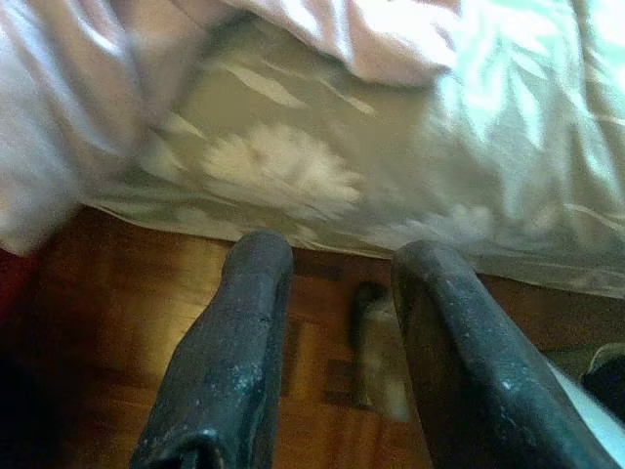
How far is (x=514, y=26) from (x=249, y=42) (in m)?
0.16

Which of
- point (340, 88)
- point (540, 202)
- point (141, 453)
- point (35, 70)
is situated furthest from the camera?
point (540, 202)

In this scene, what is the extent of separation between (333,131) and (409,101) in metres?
0.05

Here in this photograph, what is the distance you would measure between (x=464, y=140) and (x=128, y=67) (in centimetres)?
19.7

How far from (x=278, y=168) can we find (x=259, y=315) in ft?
0.69

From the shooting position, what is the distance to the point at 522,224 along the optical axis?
28.8cm

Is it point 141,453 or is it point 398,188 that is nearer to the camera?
point 141,453

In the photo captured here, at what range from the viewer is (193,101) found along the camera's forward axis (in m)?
0.24

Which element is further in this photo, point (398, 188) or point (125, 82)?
point (398, 188)

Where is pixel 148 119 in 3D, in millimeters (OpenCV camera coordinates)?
(-93, -67, 223)

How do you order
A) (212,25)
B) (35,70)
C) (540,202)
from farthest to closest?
(540,202)
(212,25)
(35,70)

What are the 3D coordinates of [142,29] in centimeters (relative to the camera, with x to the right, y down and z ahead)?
(-8.4, -10.2, 19.3)

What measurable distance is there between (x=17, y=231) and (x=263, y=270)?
185mm

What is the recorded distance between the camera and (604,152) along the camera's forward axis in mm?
252

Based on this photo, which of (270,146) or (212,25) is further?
(270,146)

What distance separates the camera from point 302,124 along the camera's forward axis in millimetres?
250

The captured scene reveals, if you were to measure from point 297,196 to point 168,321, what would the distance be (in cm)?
46.2

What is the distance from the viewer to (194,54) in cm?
21.5

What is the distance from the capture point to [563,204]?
0.27 m

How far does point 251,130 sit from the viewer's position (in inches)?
9.96

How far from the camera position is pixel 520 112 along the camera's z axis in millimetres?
245

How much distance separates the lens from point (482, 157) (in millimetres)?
253

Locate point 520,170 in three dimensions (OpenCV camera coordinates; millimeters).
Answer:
(138, -44, 257)
